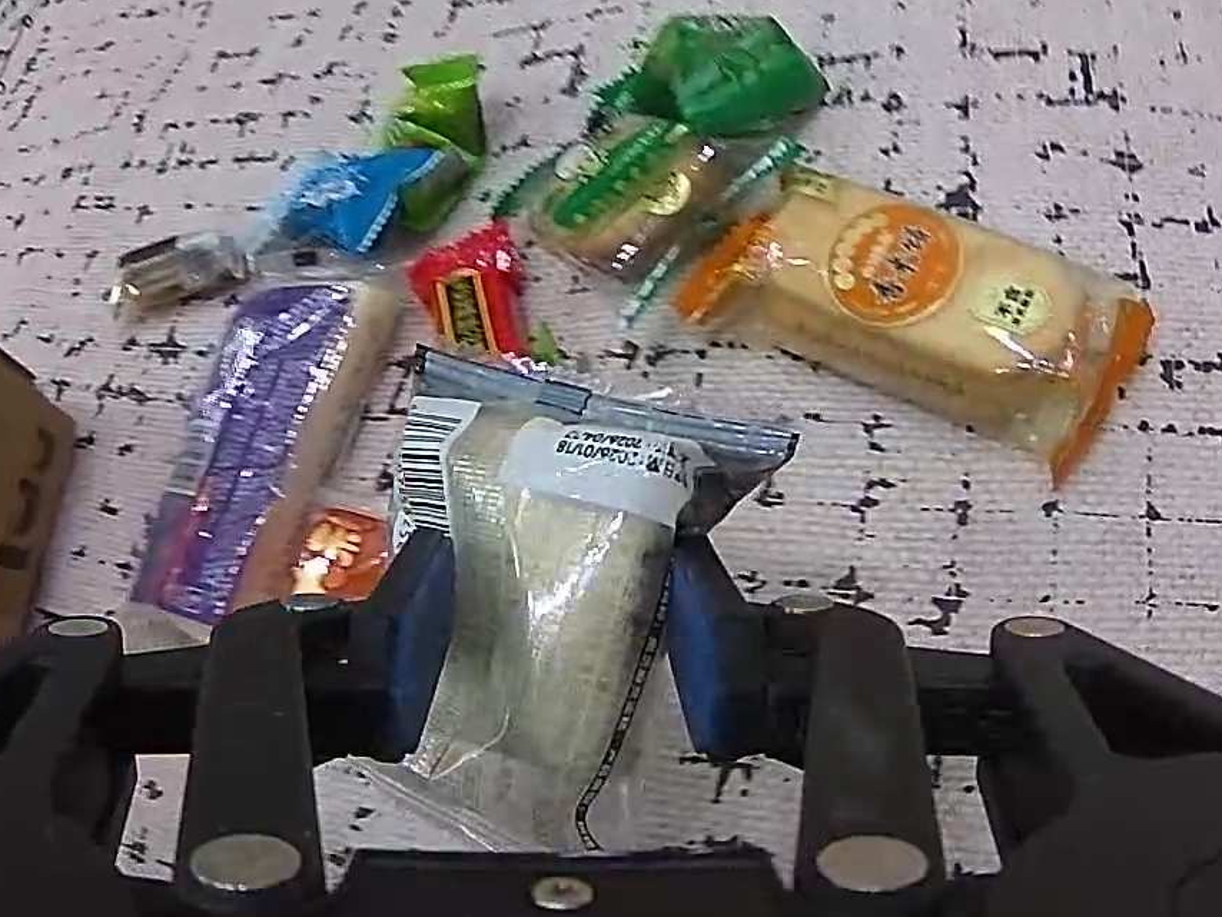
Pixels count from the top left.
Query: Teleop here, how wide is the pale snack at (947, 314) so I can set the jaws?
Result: 4.3 centimetres.
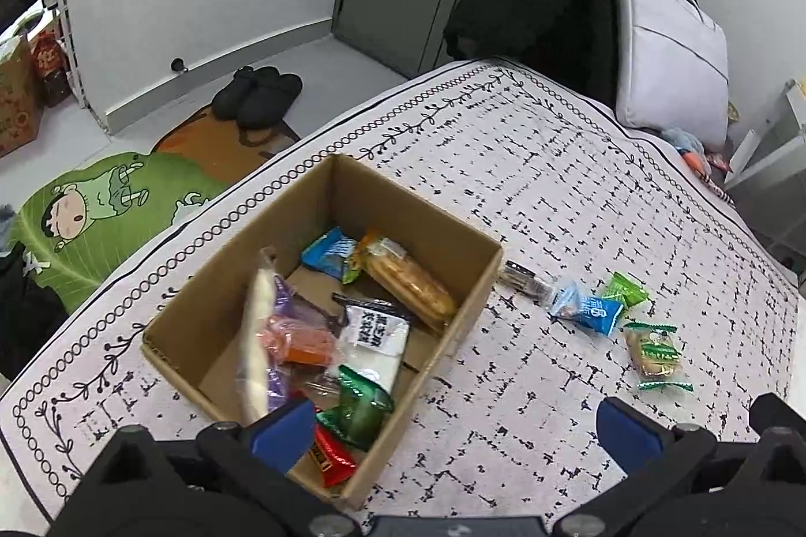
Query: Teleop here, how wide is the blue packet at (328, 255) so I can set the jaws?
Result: 3.8 centimetres.
